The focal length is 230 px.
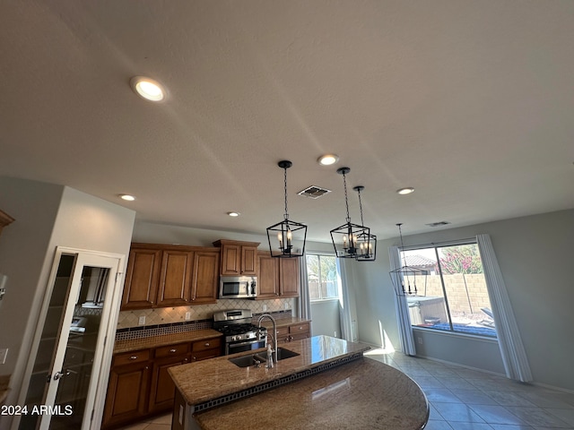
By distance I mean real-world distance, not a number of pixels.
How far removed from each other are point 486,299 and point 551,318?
2.77 ft

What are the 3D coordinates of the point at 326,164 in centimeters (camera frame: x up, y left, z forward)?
(45, -35, 204)

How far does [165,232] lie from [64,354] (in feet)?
6.89

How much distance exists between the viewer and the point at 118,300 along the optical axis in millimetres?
2924

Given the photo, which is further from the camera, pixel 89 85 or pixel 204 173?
pixel 204 173

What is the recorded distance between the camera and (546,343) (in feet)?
12.2

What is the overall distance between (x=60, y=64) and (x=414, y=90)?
1784 millimetres

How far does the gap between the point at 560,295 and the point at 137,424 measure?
6414mm

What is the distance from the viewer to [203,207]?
10.5ft

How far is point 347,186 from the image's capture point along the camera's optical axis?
2.58 meters

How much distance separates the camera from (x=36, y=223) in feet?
7.48

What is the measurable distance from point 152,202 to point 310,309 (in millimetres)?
4108

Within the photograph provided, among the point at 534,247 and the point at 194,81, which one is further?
the point at 534,247

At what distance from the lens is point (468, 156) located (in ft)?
6.57

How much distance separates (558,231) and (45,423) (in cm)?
704

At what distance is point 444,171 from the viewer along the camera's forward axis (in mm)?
2287

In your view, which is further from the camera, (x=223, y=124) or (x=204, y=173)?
(x=204, y=173)

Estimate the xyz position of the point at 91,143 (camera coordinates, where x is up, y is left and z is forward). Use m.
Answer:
(0.52, 1.44, 1.70)

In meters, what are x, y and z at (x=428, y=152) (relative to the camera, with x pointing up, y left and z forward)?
(0.52, -1.18, 1.93)

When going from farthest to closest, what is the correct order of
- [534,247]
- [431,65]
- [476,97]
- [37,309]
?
[534,247], [37,309], [476,97], [431,65]

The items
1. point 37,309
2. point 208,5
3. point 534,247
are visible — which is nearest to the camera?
point 208,5

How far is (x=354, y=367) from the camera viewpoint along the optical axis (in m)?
2.31

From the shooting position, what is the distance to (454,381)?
3982 mm
